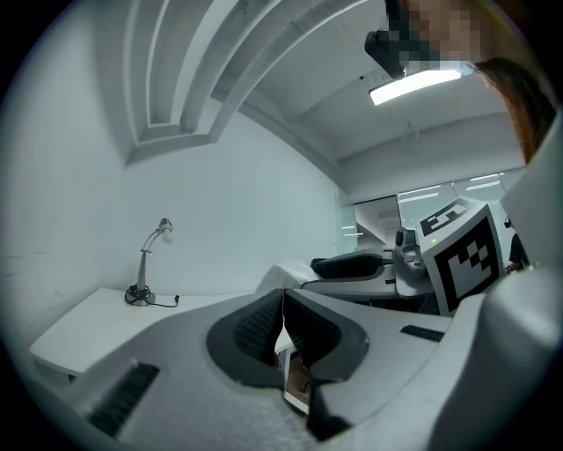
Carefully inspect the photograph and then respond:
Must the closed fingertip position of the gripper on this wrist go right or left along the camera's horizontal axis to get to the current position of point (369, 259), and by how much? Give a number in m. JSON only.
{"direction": "right", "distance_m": 0.108}

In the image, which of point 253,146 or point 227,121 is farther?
point 253,146

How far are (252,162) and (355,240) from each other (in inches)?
89.33

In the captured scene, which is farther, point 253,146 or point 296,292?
point 253,146

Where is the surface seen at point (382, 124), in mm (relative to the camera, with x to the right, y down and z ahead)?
(1842, -1841, 1749)

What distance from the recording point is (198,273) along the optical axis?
719mm

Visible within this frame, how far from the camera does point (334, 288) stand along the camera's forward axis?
0.113 m

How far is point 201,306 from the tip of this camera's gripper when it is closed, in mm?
713

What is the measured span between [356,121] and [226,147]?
234.2 cm

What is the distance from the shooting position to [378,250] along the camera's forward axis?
0.526 feet

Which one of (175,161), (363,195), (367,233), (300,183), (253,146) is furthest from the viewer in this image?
(367,233)

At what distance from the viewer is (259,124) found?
4.024 ft

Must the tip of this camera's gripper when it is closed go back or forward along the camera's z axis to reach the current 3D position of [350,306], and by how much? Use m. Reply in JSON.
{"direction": "back", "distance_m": 0.041}

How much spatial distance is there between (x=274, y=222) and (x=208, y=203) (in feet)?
1.866

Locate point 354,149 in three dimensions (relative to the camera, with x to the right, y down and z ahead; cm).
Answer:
(154.8, -162.0, 243.2)

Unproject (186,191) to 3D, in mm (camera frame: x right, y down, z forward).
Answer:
(-613, -211, 729)

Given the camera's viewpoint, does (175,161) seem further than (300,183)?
No

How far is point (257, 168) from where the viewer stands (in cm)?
113.0

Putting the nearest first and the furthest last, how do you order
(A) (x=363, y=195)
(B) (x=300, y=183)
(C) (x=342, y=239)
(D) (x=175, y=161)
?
(D) (x=175, y=161) → (B) (x=300, y=183) → (C) (x=342, y=239) → (A) (x=363, y=195)

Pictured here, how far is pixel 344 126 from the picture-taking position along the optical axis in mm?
2002

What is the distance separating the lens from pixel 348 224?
2.281 meters

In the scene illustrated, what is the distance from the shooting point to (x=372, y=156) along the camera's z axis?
2298 millimetres

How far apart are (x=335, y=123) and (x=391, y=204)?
1.976 meters

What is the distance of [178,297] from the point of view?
1.775 feet

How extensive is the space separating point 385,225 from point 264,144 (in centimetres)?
381.5

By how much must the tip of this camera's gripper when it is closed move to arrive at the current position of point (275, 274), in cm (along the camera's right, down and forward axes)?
(-1.6, 1.0, 5.3)

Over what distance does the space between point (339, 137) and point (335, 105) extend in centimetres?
71.7
